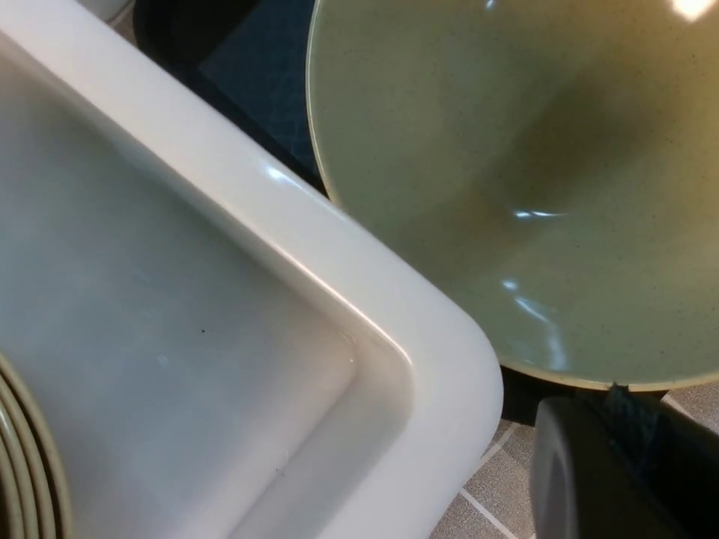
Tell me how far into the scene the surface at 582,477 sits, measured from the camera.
0.093 metres
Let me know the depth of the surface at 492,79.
0.314 metres
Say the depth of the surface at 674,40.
0.306 metres
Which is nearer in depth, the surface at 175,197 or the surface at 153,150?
the surface at 153,150
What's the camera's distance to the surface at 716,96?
0.295 metres
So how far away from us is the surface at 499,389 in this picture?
0.179 metres
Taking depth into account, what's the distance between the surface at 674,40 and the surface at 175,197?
0.239 metres
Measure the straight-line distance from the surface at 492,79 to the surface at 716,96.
0.094 metres
